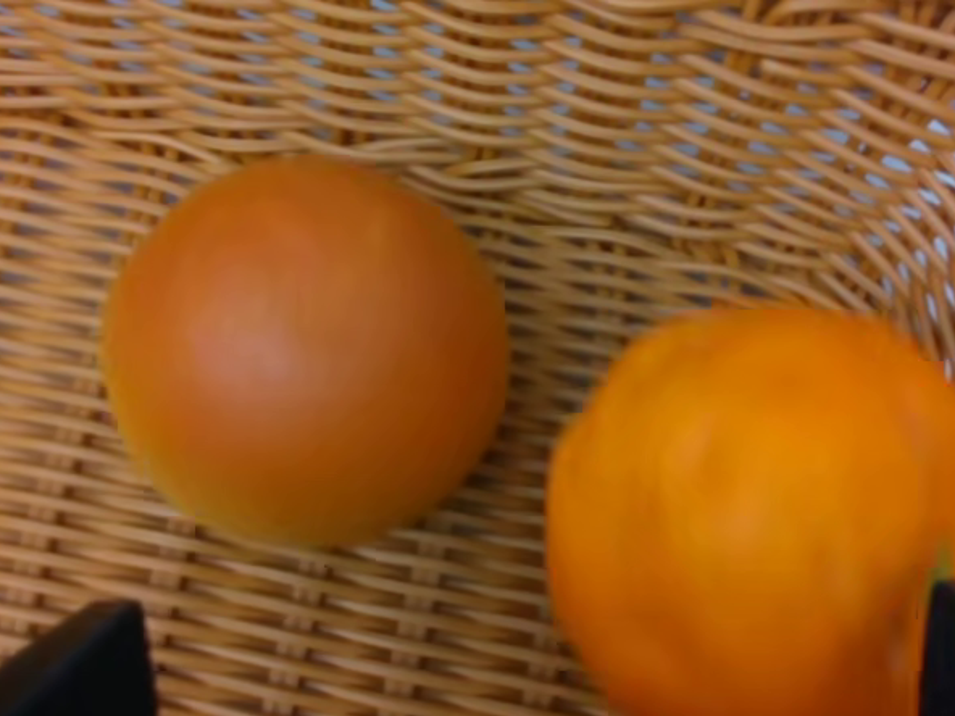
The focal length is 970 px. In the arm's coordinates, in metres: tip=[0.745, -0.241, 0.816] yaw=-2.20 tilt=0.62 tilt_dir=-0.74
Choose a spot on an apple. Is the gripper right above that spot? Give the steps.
Apple: pixel (302, 347)
Spot straight below the gripper: (498, 630)
Offset right in the image ≈ -0.034 m
Offset up in the image ≈ 0.045 m
Image right, in the arm's axes = (cos(yaw), sin(yaw)) = (cos(-2.20), sin(-2.20)) = (-0.589, -0.808)
Image up, in the arm's axes = (-sin(yaw), cos(yaw)) = (0.808, -0.589)
Move = offset right × image right + offset up × image up = -0.034 × (-0.589, -0.808) + 0.045 × (0.808, -0.589) = (0.056, 0.001) m
New position = tip + move = (0.745, -0.241) + (0.056, 0.001) = (0.801, -0.240) m
Length of the move = √(0.056² + 0.001²) = 0.056 m
Lined up (within 0.02 m)? 0.056 ≥ 0.02, so no
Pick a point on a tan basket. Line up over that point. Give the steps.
Tan basket: pixel (473, 66)
Spot straight below the gripper: (498, 630)
Offset right in the image ≈ -0.006 m
Offset up in the image ≈ 0.107 m
Image right, in the arm's axes = (cos(yaw), sin(yaw)) = (cos(-2.20), sin(-2.20)) = (-0.589, -0.808)
Image up, in the arm's axes = (-sin(yaw), cos(yaw)) = (0.808, -0.589)
Move = offset right × image right + offset up × image up = -0.006 × (-0.589, -0.808) + 0.107 × (0.808, -0.589) = (0.090, -0.058) m
New position = tip + move = (0.745, -0.241) + (0.090, -0.058) = (0.835, -0.299) m
Length of the move = √(0.090² + (-0.058)²) = 0.107 m
Already lined up (within 0.02 m)? 0.107 ≥ 0.02, so no
